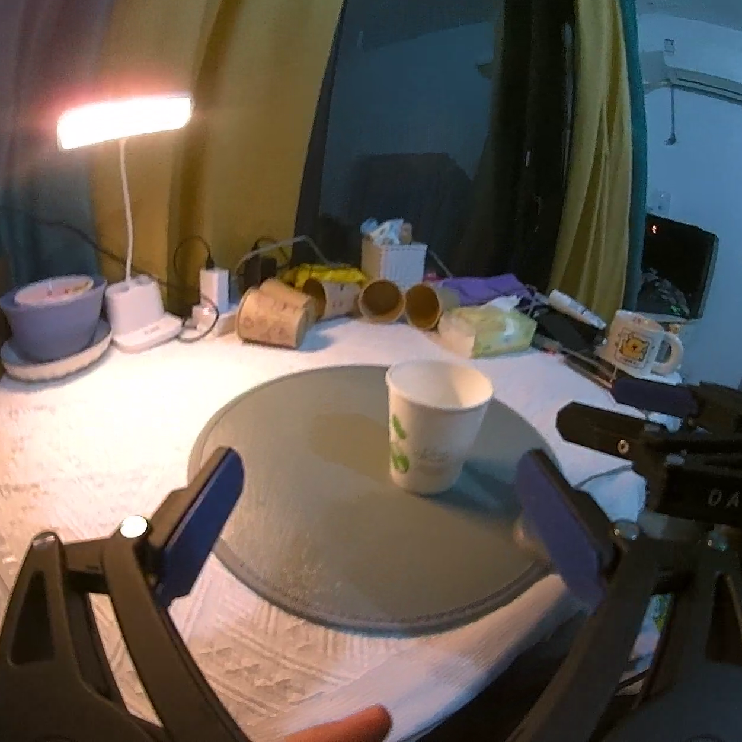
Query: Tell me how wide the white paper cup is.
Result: Around 6.1 cm.
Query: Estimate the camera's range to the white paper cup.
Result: Around 21.7 cm.
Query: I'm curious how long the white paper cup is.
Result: Around 9.8 cm.
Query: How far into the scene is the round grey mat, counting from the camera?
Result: Around 20.5 cm.
